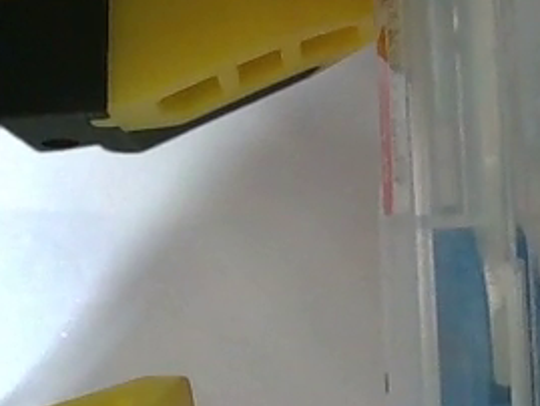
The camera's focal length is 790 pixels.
The camera is separated from the spot at pixel (x=59, y=234) by 321 mm.
The camera sees the spot at pixel (x=374, y=23) at a depth of 109 mm.
The camera sees the spot at pixel (x=288, y=65) at a depth of 123 mm.
The actual distance between the spot at pixel (x=59, y=234) and the spot at pixel (x=41, y=3) is close to 212 mm.
